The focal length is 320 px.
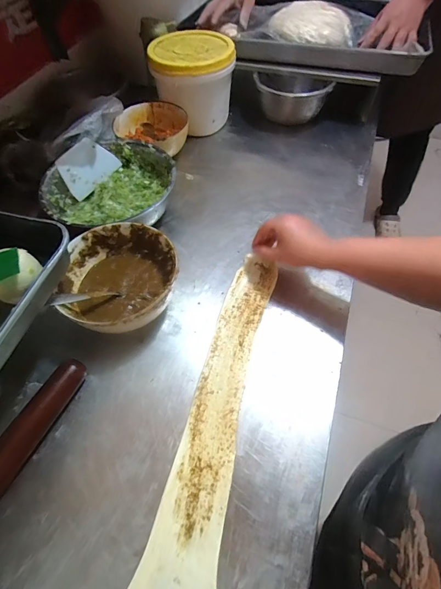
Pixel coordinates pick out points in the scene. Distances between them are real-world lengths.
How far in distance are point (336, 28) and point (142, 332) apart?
32.74 inches

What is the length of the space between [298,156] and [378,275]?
0.424 meters

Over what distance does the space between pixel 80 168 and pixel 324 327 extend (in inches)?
21.11

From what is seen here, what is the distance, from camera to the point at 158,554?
0.334 m

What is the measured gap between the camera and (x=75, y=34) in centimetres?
93.6

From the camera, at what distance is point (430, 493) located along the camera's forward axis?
0.721ft

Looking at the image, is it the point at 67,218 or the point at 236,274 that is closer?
the point at 236,274

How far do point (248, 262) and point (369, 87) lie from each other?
0.548 meters

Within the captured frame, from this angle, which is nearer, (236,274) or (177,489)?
(177,489)

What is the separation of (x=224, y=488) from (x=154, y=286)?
28.6cm

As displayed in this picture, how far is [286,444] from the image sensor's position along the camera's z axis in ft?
1.300

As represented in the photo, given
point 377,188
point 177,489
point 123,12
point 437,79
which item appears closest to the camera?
point 177,489

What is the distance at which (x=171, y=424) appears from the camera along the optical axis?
41.4 cm

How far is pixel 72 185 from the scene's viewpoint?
2.047 ft

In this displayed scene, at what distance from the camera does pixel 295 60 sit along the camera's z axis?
75.2 cm

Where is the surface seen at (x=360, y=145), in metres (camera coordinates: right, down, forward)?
(0.325, -0.345, 0.746)

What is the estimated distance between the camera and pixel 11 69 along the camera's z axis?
0.711 m

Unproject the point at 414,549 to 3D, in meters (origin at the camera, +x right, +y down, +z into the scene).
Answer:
(0.131, 0.172, 0.216)

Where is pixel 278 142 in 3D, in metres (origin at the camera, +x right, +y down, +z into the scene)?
(0.138, -0.359, 0.758)

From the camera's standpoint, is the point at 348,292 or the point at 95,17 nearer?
the point at 348,292

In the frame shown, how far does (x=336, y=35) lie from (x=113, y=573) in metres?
1.065

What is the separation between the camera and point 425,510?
21.8 cm

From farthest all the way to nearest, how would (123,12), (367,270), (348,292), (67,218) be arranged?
(123,12), (67,218), (348,292), (367,270)
